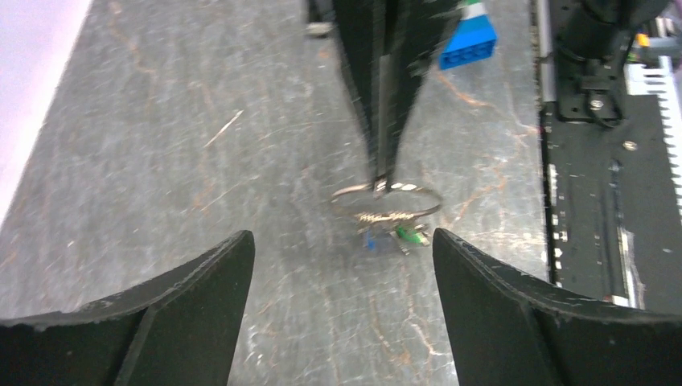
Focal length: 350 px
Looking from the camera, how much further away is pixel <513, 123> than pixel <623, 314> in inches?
13.1 inches
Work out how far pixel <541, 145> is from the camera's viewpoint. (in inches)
15.1 inches
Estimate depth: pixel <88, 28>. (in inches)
22.9 inches
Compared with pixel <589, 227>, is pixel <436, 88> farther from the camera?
yes
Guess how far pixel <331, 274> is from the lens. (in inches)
14.9 inches
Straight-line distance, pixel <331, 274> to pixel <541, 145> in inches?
10.7 inches
